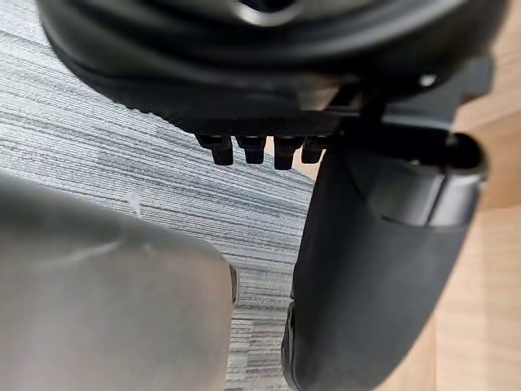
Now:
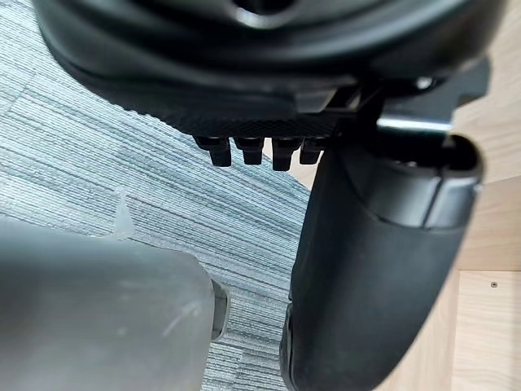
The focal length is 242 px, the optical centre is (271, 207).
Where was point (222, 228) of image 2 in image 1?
[214, 216]
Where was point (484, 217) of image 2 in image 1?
hidden
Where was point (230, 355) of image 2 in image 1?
[242, 327]
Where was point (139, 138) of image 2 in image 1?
[116, 141]
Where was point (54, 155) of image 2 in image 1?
[36, 171]
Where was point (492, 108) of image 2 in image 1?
hidden
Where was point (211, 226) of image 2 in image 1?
[203, 215]
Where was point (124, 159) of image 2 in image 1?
[105, 164]
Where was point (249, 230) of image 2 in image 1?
[240, 213]
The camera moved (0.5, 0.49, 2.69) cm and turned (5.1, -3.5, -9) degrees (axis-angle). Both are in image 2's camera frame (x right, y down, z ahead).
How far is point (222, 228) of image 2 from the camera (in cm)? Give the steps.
Same point in image 1: (214, 216)
Lens distortion: small
Without the rotation = (214, 216) rotated by (-5.1, 3.5, 9) degrees = (227, 230)
Shift in x = 227 - 222 = 5 px, too small to triangulate
Depth ~ 46.4 cm
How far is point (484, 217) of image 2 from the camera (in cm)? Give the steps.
Same point in image 1: hidden, so can't triangulate
Depth ~ 35.7 cm
